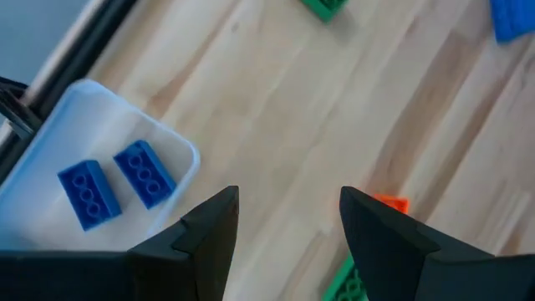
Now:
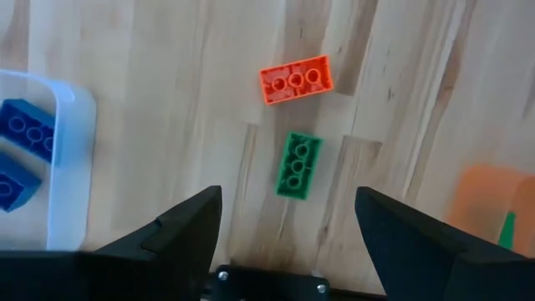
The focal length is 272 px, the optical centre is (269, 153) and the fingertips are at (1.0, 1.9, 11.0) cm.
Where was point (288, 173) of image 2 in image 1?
[341, 291]
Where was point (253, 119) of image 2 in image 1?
[324, 227]
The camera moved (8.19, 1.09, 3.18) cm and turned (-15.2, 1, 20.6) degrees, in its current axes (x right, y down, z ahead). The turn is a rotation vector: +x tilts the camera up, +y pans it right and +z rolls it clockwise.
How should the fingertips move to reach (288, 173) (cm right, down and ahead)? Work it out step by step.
In image 1: (341, 291)
Lens distortion: small
With the camera's turn undone = (341, 291) rotated by (15.2, -1, -20.6) degrees = (359, 181)
Disparity in x = 359 - 288 = 71 px
Pixels from centre = 359 - 269 = 90 px
Depth = (focal length × move right - pixels from centre × move ahead) / disparity = (272 × 8.19 - 90 × 3.18) / 71 = (2227.68 - 286.2) / 71 = 1941.48 / 71 = 27.3 cm
Right of the camera = (x - centre x) × depth / focal length = (288 - 269) × 27.3 / 272 = 1.9 cm
Down from the camera = (y - centre y) × depth / focal length = (173 - 153) × 27.3 / 272 = 2.0 cm
Offset = (right, down, depth) - fingertips = (1.9, 2.0, 27.3) - (1.0, 1.9, 11.0) = (0.9, 0.1, 16.3) cm
Between the fingers? no
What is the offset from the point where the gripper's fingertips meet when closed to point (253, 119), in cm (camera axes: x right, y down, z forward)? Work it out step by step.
In image 1: (324, 227)
Lens distortion: small
With the camera's turn undone = (324, 227) rotated by (15.2, -1, -20.6) degrees = (327, 132)
Disparity in x = 327 - 253 = 74 px
Pixels from centre = 327 - 269 = 58 px
Depth = (focal length × move right - pixels from centre × move ahead) / disparity = (272 × 8.19 - 58 × 3.18) / 74 = (2227.68 - 184.44) / 74 = 2043.24 / 74 = 27.6 cm
Right of the camera = (x - centre x) × depth / focal length = (253 - 269) × 27.6 / 272 = -1.6 cm
Down from the camera = (y - centre y) × depth / focal length = (119 - 153) × 27.6 / 272 = -3.5 cm
Offset = (right, down, depth) - fingertips = (-1.6, -3.5, 27.6) - (1.0, 1.9, 11.0) = (-2.6, -5.4, 16.6) cm
Between the fingers? no
